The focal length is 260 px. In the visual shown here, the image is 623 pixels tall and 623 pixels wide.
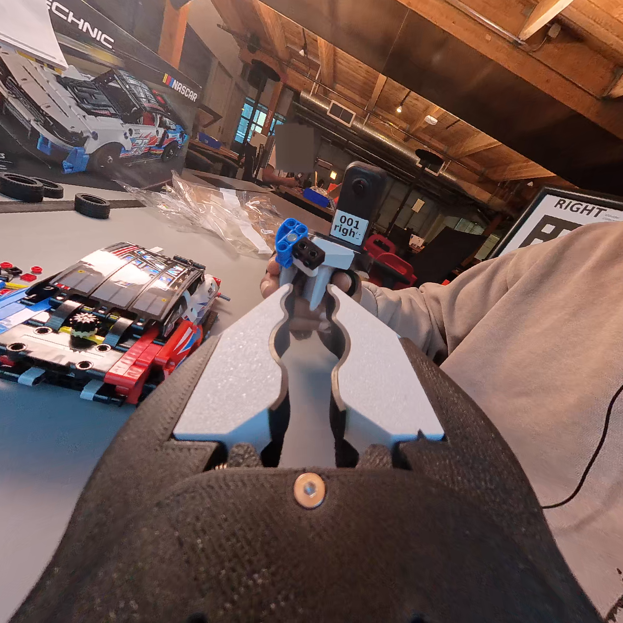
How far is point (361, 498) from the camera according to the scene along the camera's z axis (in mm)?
49

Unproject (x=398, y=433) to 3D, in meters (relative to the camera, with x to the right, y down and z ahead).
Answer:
(0.021, 0.030, 0.064)

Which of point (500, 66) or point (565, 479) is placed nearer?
point (565, 479)

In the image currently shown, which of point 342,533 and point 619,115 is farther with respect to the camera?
point 619,115

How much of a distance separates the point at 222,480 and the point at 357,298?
25.2cm

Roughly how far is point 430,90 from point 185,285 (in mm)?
4805

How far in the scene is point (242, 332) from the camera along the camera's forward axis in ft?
0.320

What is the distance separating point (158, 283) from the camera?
0.211 m

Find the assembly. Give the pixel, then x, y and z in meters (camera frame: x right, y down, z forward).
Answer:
[291, 240], at (-0.012, -0.042, 0.153)

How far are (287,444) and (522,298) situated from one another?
0.308m

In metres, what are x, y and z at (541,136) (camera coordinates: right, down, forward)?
(3.039, -2.322, 3.461)

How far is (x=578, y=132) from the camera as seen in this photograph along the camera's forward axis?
3238mm

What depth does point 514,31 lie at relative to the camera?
282.0cm

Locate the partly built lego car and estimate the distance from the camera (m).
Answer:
(111,313), 0.183 m

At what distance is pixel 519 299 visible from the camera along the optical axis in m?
0.306

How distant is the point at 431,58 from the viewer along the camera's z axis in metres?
3.255

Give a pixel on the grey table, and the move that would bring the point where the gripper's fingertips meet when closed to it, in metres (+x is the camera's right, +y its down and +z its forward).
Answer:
(50, 455), offset (-0.146, 0.095, -0.006)

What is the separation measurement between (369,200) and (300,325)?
0.153 metres

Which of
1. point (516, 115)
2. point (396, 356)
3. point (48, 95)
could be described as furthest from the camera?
point (516, 115)

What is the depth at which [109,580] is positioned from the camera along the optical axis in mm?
40
